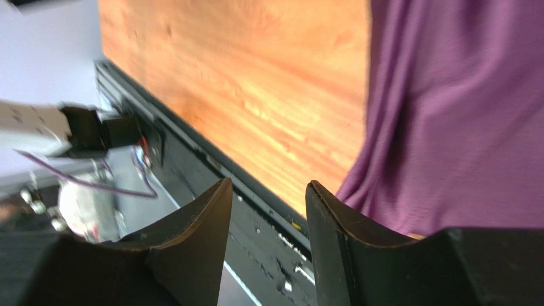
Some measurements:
What's the z-distance of pixel <243, 183> from the camera? Reply in plain English.
It's about 0.332m away.
Can you see whether pixel <314, 80> or pixel <231, 136> is farther from the camera? Reply in plain English.
My answer is pixel <231, 136>.
How much further from the camera does pixel <160, 84> appear to be than pixel <207, 264>? Reply in plain English.
About 0.348m further away.
Find the depth of pixel <120, 72>. Reply in plain English.
About 0.581m from the camera.
Find the depth of pixel <370, 231>. Reply in plain English.
About 0.075m from the camera.
